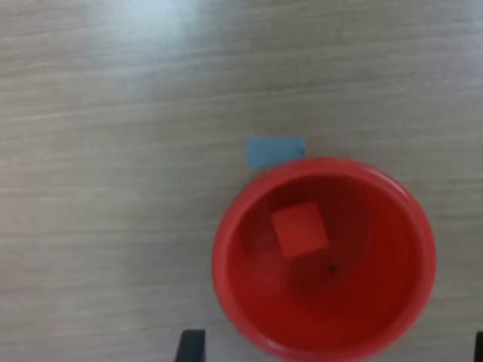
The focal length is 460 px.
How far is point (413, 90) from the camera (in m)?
0.256
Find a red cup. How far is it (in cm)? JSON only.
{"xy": [330, 296], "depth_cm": 25.8}
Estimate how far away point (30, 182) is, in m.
0.268
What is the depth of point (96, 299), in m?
0.281
